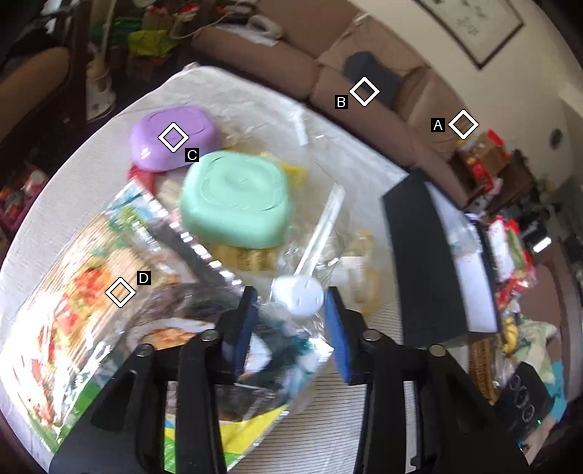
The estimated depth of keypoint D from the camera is 11.9 cm.
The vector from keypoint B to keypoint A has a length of 94.3 cm.
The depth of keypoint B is 102.8 cm.
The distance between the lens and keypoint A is 119.7 cm.
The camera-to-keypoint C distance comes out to 22.7 cm.
